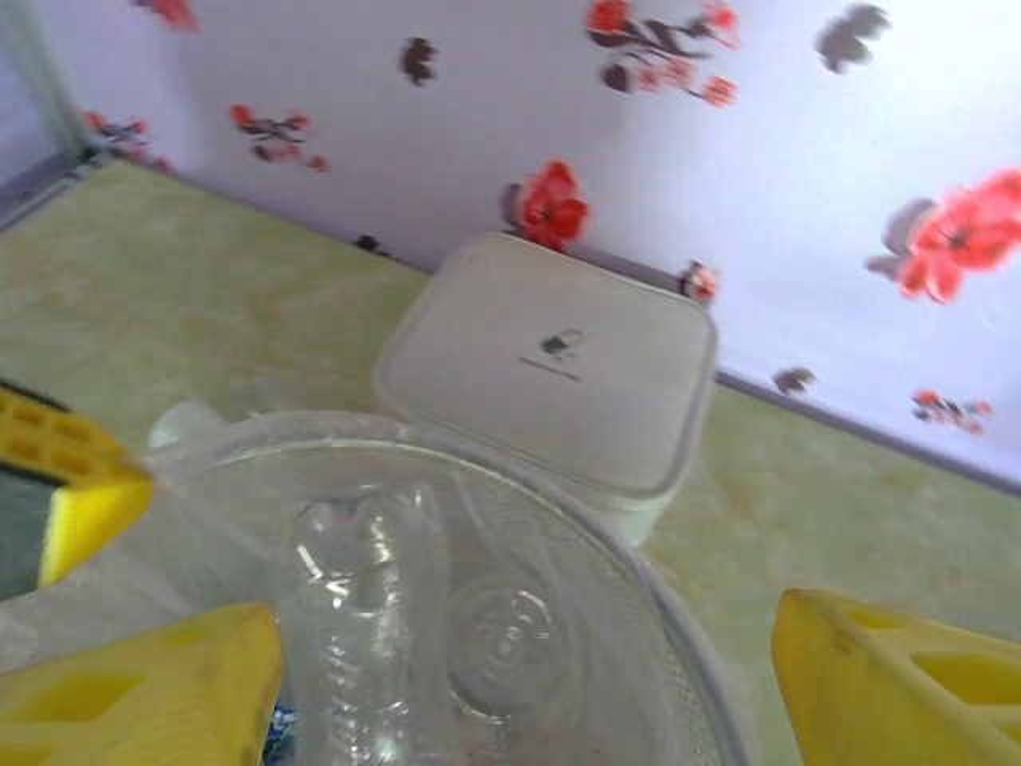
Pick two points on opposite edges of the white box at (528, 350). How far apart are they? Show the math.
Real size ≈ 26.0 cm
Endpoints: (423, 293), (696, 440)
Apparent size = sqrt((696 - 423)^2 + (440 - 293)^2) = 310 px
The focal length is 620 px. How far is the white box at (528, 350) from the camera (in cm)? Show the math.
Depth = focal length * real size / apparent size = 620 * 26.0 / 310 = 52.0 cm
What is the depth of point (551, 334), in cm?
53.2
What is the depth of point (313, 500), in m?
0.24
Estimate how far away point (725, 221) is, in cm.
53.0
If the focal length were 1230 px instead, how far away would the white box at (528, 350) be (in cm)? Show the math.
Depth = focal length * real size / apparent size = 1230 * 26.0 / 310 = 103.2 cm
